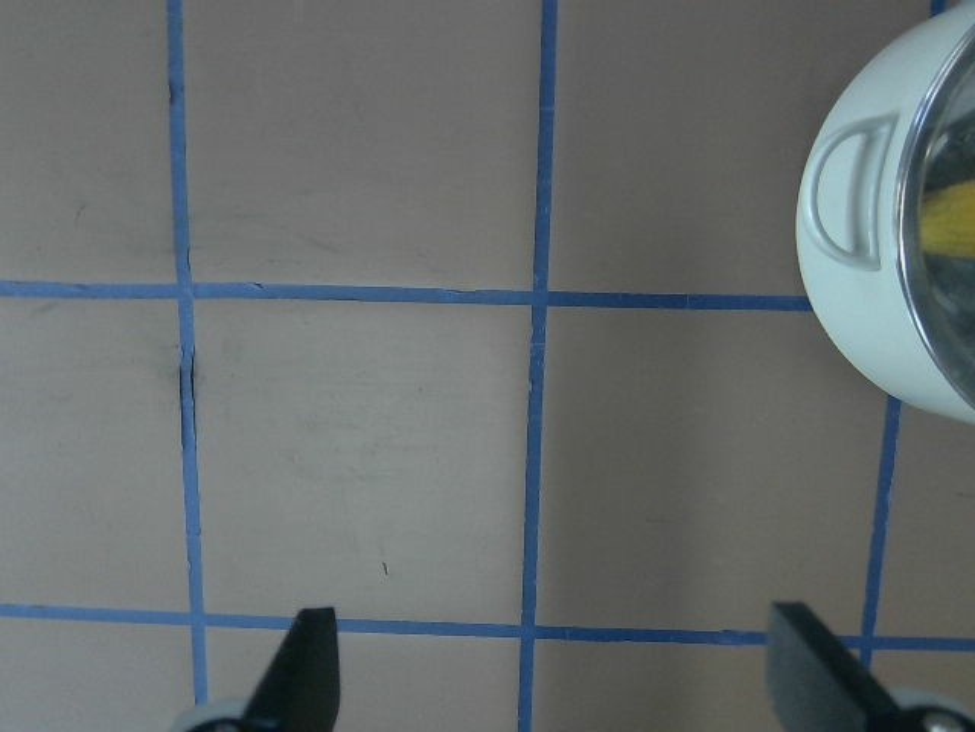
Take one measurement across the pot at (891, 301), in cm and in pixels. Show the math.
Actual size: about 19.4 cm
Edges: (885, 49), (885, 389)
Apparent size = 389 - 49 = 340 px
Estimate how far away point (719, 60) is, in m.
0.446
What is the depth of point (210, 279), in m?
0.478
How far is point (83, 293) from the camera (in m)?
0.482
